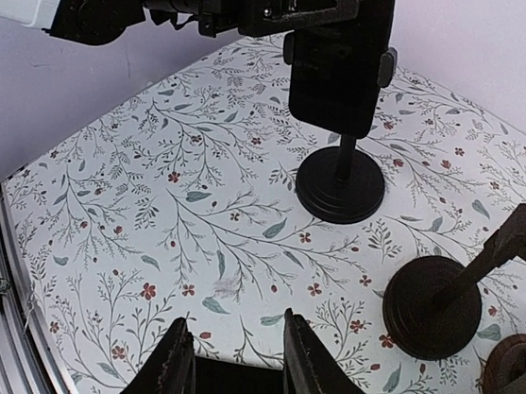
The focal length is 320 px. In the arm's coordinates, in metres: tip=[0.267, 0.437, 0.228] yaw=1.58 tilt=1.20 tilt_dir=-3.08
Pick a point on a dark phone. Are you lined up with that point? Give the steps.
Dark phone: pixel (333, 91)
Where the gripper would land if lowered straight down: (269, 380)
Offset right in the picture ≈ 0.072 m
Offset up in the picture ≈ 0.172 m
Picture right, in the arm's axes = (cos(yaw), sin(yaw)) = (cos(1.58), sin(1.58)) = (-0.009, 1.000)
Picture up, in the arm's axes = (-sin(yaw), cos(yaw)) = (-1.000, -0.009)
Move = offset right × picture right + offset up × picture up = 0.072 × (-0.009, 1.000) + 0.172 × (-1.000, -0.009) = (-0.173, 0.070) m
New position = tip + move = (0.267, 0.437) + (-0.173, 0.070) = (0.094, 0.507) m
Length of the move = √((-0.173)² + 0.070²) = 0.187 m
Lined up (within 0.02 m)? 0.187 ≥ 0.02, so no
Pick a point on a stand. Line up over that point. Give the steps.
Stand: pixel (347, 196)
Where the gripper would land if lowered straight down: (269, 380)
Offset right in the picture ≈ 0.104 m
Offset up in the picture ≈ 0.192 m
Picture right, in the arm's axes = (cos(yaw), sin(yaw)) = (cos(1.58), sin(1.58)) = (-0.009, 1.000)
Picture up, in the arm's axes = (-sin(yaw), cos(yaw)) = (-1.000, -0.009)
Move = offset right × picture right + offset up × picture up = 0.104 × (-0.009, 1.000) + 0.192 × (-1.000, -0.009) = (-0.193, 0.102) m
New position = tip + move = (0.267, 0.437) + (-0.193, 0.102) = (0.074, 0.539) m
Length of the move = √((-0.193)² + 0.102²) = 0.218 m
Lined up before moving (within 0.02 m)? 0.218 ≥ 0.02, so no
